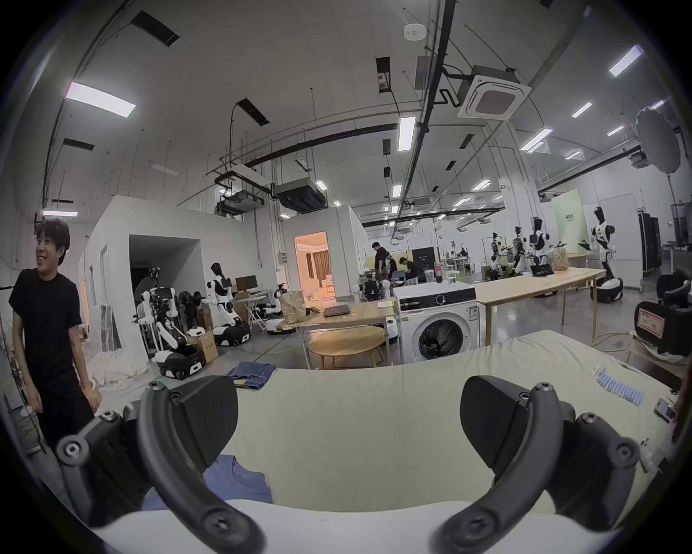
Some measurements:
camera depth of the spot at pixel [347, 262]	6.45 meters.
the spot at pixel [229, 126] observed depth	3.77 meters.
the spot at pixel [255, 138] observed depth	4.59 meters.
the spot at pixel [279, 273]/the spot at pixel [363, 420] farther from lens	The spot at pixel [279, 273].
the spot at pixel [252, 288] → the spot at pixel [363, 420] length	5.48 meters.
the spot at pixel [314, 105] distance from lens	3.82 meters.
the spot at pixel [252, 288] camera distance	5.38 meters.
